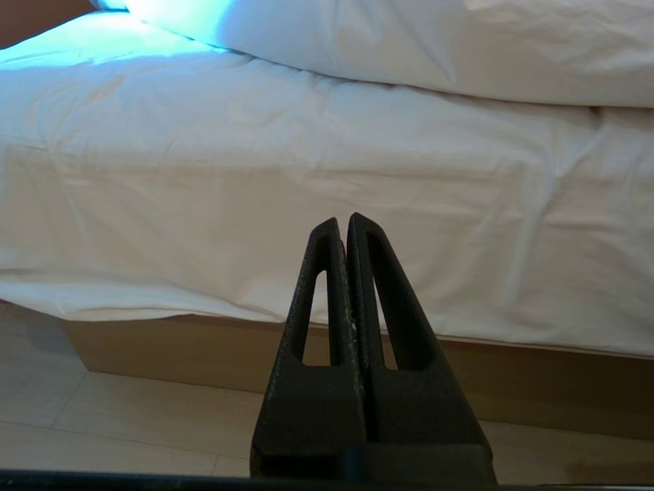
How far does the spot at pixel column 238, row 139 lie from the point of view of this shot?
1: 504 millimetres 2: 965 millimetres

1: 504 millimetres

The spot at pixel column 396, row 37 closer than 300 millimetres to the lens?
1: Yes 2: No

2: No

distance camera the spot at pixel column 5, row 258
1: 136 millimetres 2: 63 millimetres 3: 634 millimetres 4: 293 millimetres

3: 634 millimetres

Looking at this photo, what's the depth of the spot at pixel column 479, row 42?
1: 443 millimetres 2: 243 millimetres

1: 443 millimetres

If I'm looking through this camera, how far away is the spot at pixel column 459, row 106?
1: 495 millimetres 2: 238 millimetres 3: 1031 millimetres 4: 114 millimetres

1: 495 millimetres

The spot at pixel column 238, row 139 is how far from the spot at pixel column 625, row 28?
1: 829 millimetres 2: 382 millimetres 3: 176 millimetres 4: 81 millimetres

2: 382 millimetres

